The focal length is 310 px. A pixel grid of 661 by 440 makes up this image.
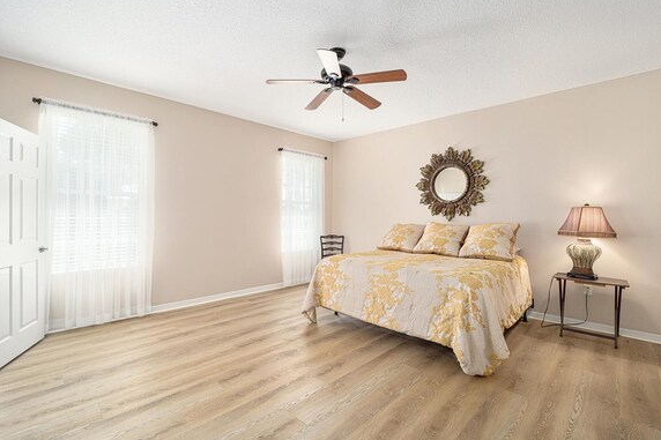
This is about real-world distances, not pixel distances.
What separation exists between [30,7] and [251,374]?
3.08 metres

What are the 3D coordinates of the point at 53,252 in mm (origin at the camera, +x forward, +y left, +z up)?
(3125, 2727, -322)

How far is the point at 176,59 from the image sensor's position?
2.96 metres

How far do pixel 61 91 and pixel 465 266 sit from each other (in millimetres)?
4420

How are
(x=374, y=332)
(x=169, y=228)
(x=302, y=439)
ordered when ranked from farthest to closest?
(x=169, y=228)
(x=374, y=332)
(x=302, y=439)

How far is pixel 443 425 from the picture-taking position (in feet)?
5.82

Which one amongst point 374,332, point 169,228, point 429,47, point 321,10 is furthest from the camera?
point 169,228

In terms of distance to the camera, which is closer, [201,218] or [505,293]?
[505,293]

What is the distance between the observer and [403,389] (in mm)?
2152

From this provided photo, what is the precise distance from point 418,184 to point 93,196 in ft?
13.5

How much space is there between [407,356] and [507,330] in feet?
4.26

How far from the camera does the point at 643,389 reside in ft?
6.96

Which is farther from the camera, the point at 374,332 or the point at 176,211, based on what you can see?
the point at 176,211

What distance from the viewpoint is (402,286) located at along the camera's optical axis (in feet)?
9.30

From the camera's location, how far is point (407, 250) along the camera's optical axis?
13.5 ft

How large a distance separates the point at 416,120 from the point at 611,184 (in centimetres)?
246

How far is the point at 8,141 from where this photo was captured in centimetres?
252

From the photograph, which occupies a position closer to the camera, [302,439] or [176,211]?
[302,439]

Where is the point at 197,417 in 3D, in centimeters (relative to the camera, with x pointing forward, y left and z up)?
(183, 78, -116)

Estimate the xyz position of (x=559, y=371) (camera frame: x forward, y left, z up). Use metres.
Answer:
(2.38, -1.77, -1.17)

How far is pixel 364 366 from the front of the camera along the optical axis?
248 cm

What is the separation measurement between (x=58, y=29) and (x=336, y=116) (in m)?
3.00

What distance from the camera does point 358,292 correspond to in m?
3.17
